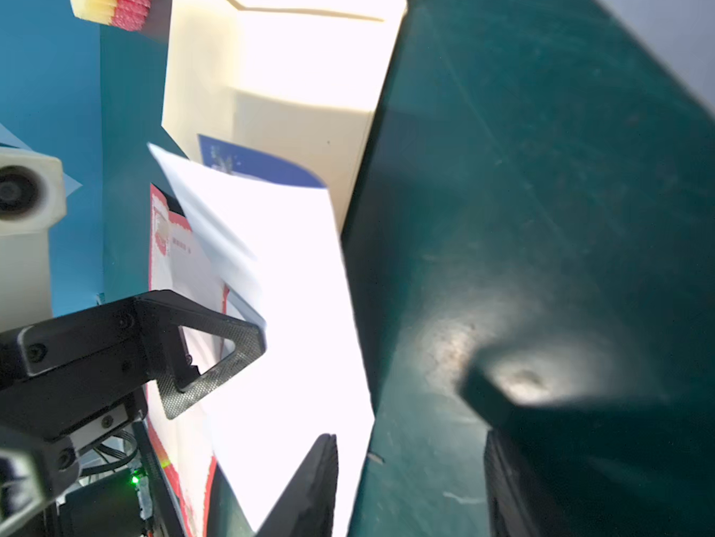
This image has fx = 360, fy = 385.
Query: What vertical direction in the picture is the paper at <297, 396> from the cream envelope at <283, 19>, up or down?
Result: Down
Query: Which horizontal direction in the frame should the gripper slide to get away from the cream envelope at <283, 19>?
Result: Right
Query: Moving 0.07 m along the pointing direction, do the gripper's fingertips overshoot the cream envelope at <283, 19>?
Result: No
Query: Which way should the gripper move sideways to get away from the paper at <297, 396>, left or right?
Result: Right
